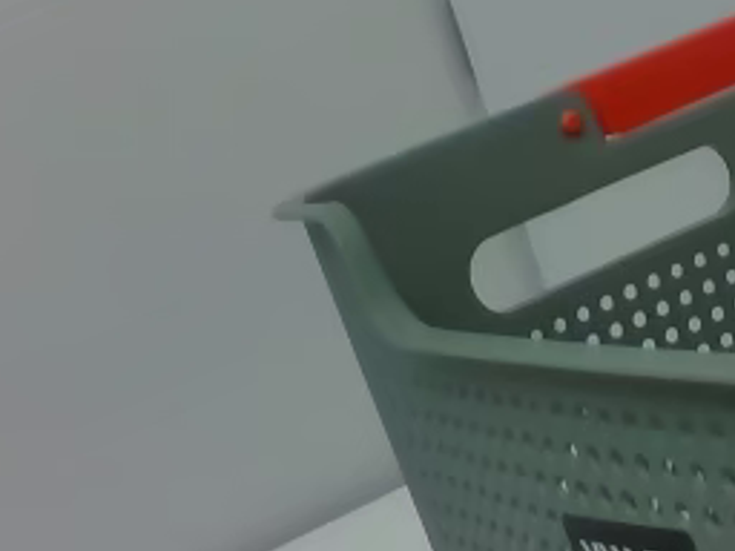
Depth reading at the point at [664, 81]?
61.7 centimetres.

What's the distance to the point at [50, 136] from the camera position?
86.2 centimetres.

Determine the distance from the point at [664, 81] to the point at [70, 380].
37.7 centimetres.

